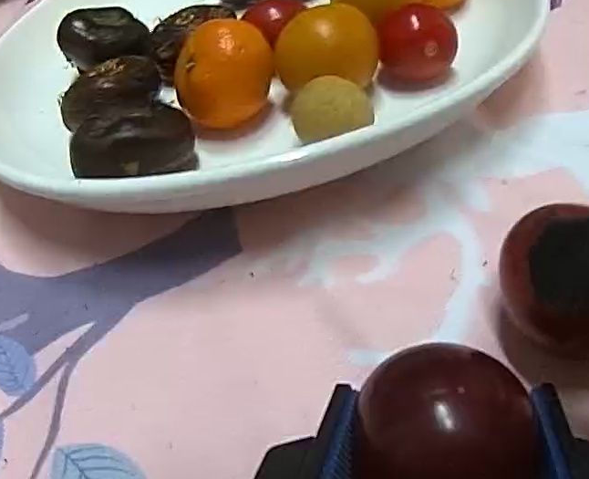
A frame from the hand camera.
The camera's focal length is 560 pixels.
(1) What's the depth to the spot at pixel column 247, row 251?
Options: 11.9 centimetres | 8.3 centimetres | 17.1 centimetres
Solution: 17.1 centimetres
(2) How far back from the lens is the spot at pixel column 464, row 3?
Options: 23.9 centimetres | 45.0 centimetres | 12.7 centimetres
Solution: 23.9 centimetres
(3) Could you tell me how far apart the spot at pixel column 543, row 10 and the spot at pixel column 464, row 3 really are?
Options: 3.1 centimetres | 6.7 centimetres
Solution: 6.7 centimetres
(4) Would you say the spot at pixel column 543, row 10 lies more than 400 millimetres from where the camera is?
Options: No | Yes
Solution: No
